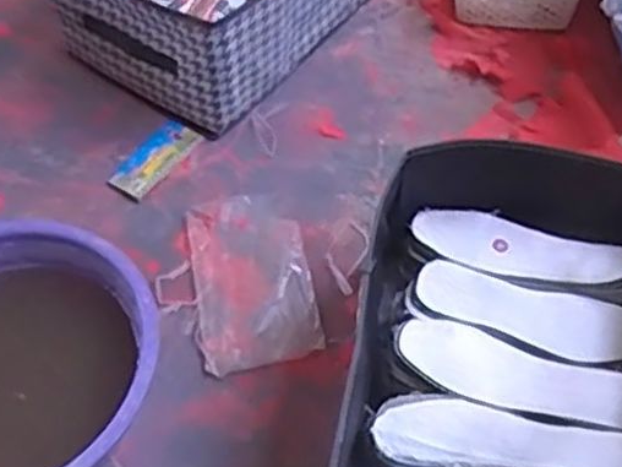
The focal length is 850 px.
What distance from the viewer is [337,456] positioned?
66.6cm

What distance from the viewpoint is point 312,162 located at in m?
1.054

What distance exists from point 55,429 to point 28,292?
0.145 meters

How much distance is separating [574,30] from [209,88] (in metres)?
0.529

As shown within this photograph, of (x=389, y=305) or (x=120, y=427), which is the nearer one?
(x=120, y=427)

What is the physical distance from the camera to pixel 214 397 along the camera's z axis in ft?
2.922

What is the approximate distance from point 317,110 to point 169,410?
1.397 ft

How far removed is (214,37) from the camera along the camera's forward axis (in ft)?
3.071

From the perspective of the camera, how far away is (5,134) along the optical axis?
1.066 metres

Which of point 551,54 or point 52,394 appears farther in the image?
point 551,54

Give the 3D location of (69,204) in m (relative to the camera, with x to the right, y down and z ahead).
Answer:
(-0.290, -0.036, 1.031)

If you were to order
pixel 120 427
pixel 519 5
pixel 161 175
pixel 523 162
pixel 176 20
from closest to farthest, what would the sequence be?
pixel 120 427, pixel 523 162, pixel 176 20, pixel 161 175, pixel 519 5

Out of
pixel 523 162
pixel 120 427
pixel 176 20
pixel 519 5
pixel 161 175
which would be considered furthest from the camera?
pixel 519 5

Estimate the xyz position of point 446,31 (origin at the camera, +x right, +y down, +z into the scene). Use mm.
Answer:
(190, -283, 1180)

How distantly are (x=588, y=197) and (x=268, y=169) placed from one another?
15.25 inches

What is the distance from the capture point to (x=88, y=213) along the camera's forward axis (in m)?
1.028

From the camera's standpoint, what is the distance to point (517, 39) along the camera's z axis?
45.95 inches

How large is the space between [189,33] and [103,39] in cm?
17.8

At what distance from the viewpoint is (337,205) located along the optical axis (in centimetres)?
102.0

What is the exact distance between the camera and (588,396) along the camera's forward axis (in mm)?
773

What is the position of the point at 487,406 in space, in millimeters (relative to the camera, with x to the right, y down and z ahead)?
(158, 154, 762)

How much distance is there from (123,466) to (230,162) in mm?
383

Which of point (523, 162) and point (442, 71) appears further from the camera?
point (442, 71)
